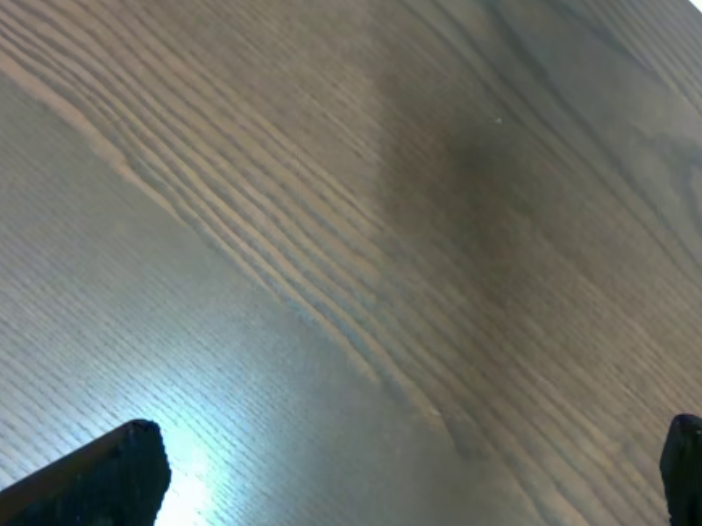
pixel (99, 486) depth value = 8.0 centimeters.
pixel (472, 404) observed depth = 33.0 centimeters.
pixel (678, 165) observed depth = 35.0 centimeters.
pixel (236, 415) depth estimate = 32.0 centimeters.
pixel (675, 468) compared to pixel (167, 57), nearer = Pixel (675, 468).
pixel (365, 158) distance to camera = 33.6 centimeters.
